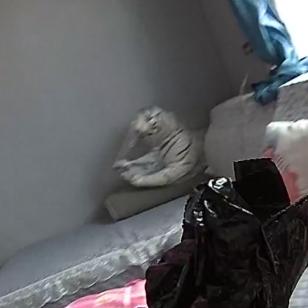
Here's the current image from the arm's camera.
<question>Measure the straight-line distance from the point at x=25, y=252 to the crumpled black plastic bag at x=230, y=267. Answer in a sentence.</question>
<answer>As the crow flies, the point at x=25, y=252 to the crumpled black plastic bag at x=230, y=267 is 2.30 meters.</answer>
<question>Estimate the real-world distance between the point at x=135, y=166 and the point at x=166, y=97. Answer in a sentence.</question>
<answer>The straight-line distance between the point at x=135, y=166 and the point at x=166, y=97 is 0.62 meters.</answer>
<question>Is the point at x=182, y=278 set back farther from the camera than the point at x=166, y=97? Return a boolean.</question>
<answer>False</answer>
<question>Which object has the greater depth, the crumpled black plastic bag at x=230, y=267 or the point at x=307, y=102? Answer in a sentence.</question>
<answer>Between the crumpled black plastic bag at x=230, y=267 and the point at x=307, y=102, the greater distance from the camera belongs to the point at x=307, y=102.</answer>
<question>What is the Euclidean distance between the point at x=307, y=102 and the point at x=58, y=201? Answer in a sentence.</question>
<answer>The actual distance between the point at x=307, y=102 and the point at x=58, y=201 is close to 1.73 meters.</answer>
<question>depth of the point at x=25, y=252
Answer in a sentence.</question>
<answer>The range from the camera to the point at x=25, y=252 is 2.16 meters.</answer>
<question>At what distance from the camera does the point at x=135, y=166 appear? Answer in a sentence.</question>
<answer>The point at x=135, y=166 appears at a camera distance of 2.29 meters.</answer>
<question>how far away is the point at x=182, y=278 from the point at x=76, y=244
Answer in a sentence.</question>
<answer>In the real scene, the point at x=76, y=244 and the point at x=182, y=278 are separated by 1.93 meters, point to point.</answer>
